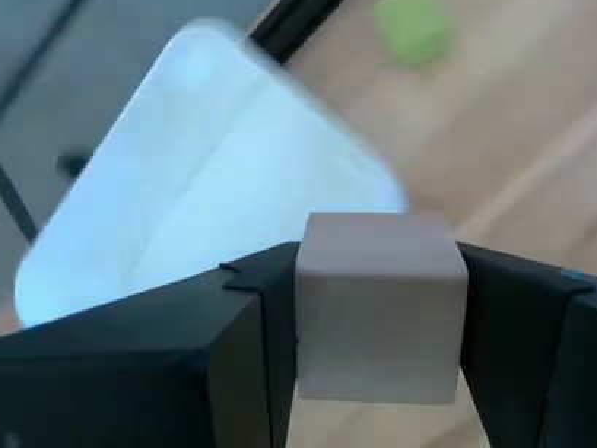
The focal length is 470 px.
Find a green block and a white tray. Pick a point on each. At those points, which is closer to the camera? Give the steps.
Green block: at (412, 24), depth ≈ 24.3 cm
White tray: at (210, 172), depth ≈ 31.4 cm
Compare the depths: 24.3 < 31.4
Answer: green block
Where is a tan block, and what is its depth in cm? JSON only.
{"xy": [380, 305], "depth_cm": 9.2}
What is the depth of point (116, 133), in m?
0.25
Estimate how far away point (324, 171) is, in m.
0.28
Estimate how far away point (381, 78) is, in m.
0.28
